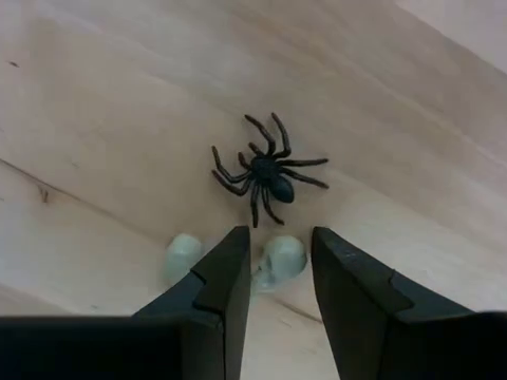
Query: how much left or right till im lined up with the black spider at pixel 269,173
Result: Left: 0.7 cm.
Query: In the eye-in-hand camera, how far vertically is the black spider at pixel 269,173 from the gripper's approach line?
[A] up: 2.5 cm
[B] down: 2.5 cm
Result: A
